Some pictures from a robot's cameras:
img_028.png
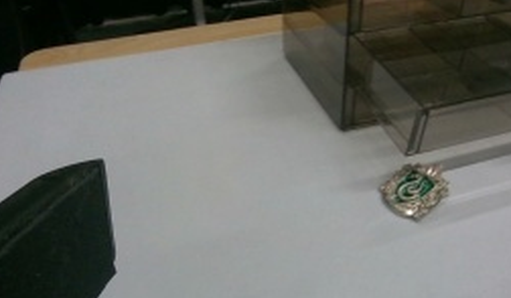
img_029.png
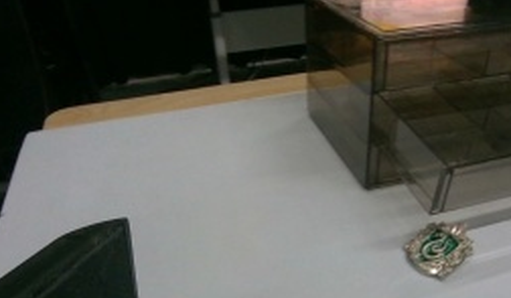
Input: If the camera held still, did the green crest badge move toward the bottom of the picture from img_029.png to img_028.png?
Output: No
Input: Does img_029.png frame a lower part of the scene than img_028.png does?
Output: No
